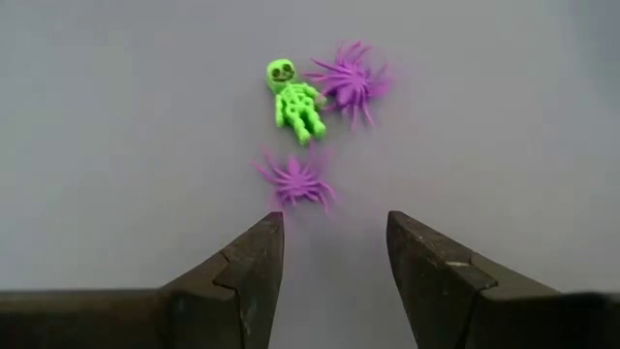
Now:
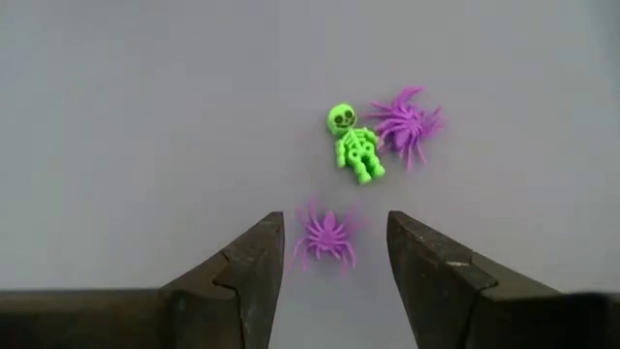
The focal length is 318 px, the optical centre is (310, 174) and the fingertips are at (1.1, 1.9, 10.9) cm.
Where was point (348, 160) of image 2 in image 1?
[285, 116]
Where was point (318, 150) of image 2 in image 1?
[256, 109]
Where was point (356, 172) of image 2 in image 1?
[294, 128]
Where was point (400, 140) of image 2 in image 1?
[343, 96]
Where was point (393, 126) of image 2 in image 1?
[336, 81]
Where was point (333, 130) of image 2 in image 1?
[270, 84]
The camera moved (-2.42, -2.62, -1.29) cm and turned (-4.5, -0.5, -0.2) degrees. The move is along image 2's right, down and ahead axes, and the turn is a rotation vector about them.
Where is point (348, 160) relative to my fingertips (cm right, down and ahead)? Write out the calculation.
In image 1: (285, 116)
Lens distortion: small
With the camera's turn undone = (285, 116) rotated by (4.5, 0.5, 0.2) degrees = (288, 90)
Shift in y = 90 − 160 = -70 px
Pixels from centre = 90 − 174 = -84 px
Depth = (focal length × move down − pixels from centre × move ahead) / shift = (318 × (-2.62) − (-84) × (-1.29)) / (-70) = (-833.16 − 108.36) / (-70) = -941.52 / (-70) = 13.5 cm
Right of the camera = (x − centre x) × depth / focal length = (348 − 310) × 13.5 / 318 = 1.6 cm
Down from the camera = (y − centre y) × depth / focal length = (160 − 174) × 13.5 / 318 = -0.6 cm
Offset = (right, down, depth) − fingertips = (1.6, -0.6, 13.5) − (1.1, 1.9, 10.9) = (0.5, -2.5, 2.6) cm
Between the fingers? no
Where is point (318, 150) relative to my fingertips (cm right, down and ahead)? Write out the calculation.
In image 1: (256, 109)
Lens distortion: small
With the camera's turn undone = (256, 109) rotated by (4.5, 0.5, 0.2) degrees = (258, 82)
Shift in y = 82 − 150 = -68 px
Pixels from centre = 82 − 174 = -92 px
Depth = (focal length × move down − pixels from centre × move ahead) / shift = (318 × (-2.62) − (-92) × (-1.29)) / (-68) = (-833.16 − 118.68) / (-68) = -951.84 / (-68) = 14.0 cm
Right of the camera = (x − centre x) × depth / focal length = (318 − 310) × 14.0 / 318 = 0.4 cm
Down from the camera = (y − centre y) × depth / focal length = (150 − 174) × 14.0 / 318 = -1.1 cm
Offset = (right, down, depth) − fingertips = (0.4, -1.1, 14.0) − (1.1, 1.9, 10.9) = (-0.7, -3.0, 3.1) cm
Between the fingers? no
